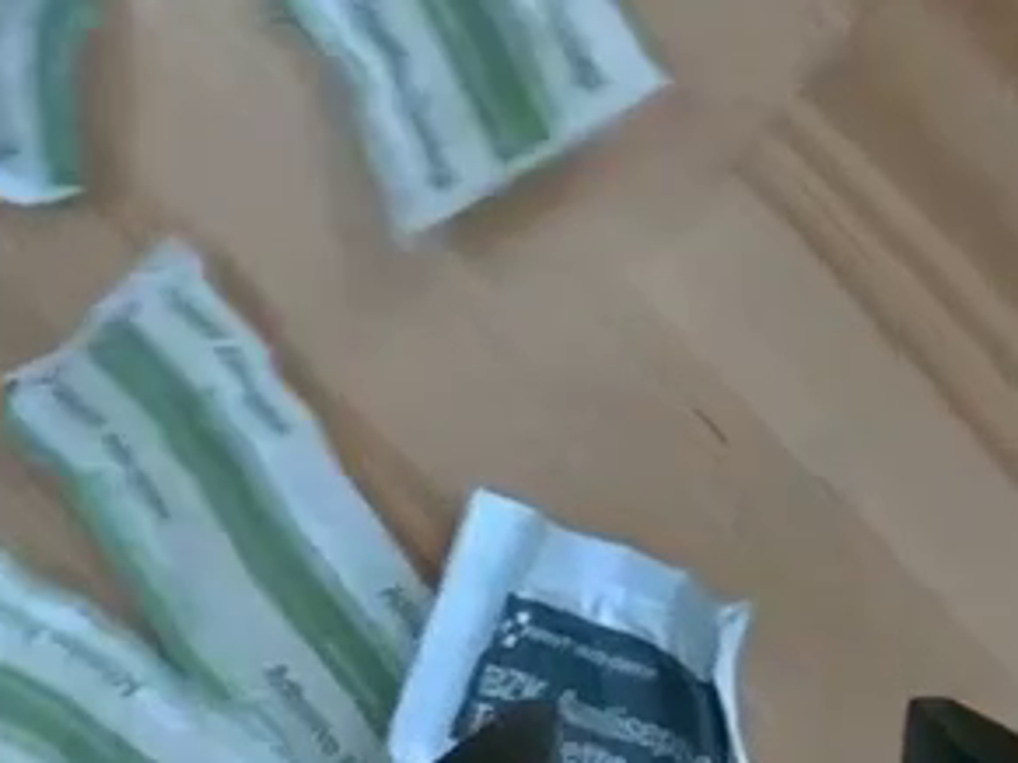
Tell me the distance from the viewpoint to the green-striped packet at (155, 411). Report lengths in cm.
14.3 centimetres
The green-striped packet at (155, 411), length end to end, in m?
0.064 metres
